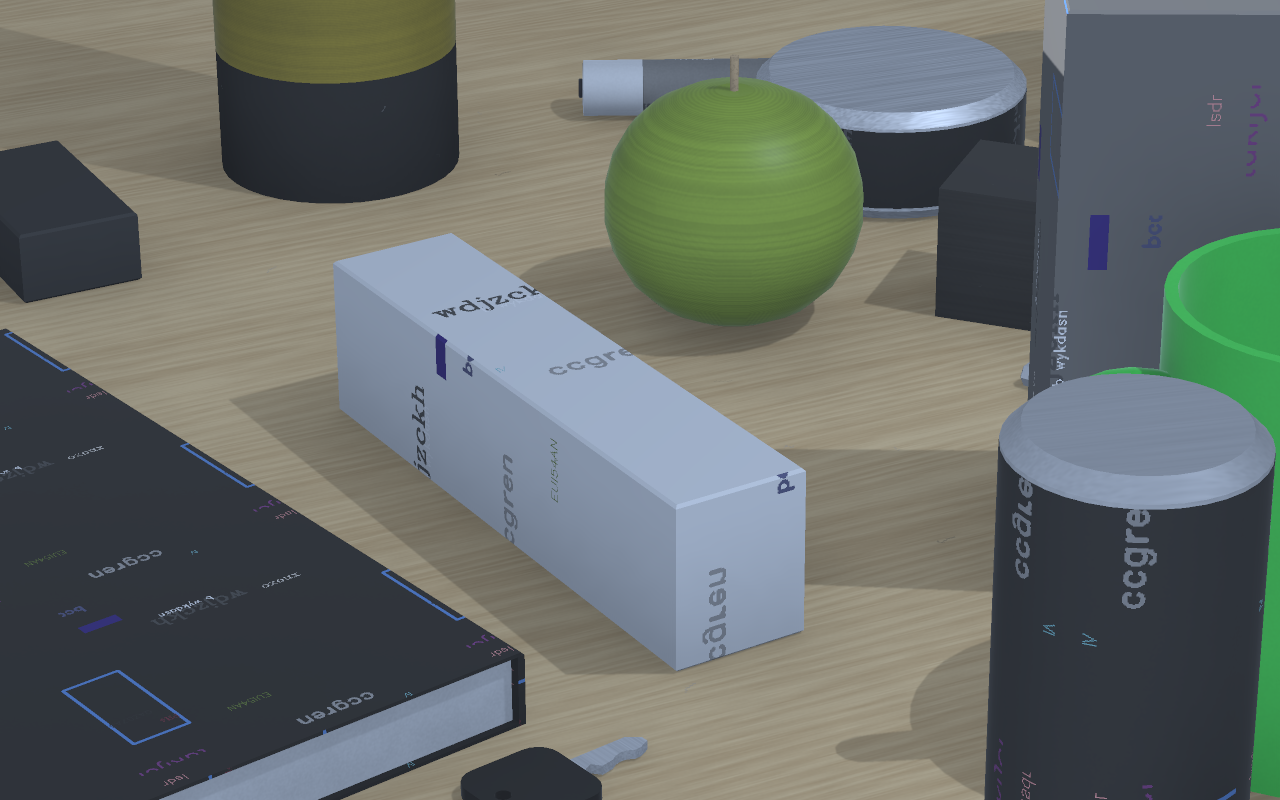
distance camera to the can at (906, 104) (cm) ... 114.8
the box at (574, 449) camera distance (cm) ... 92.2
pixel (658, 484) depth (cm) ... 89.5
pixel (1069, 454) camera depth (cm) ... 71.0
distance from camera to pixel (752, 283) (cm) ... 105.2
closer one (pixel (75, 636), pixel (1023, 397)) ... pixel (75, 636)
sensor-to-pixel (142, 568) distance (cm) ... 91.3
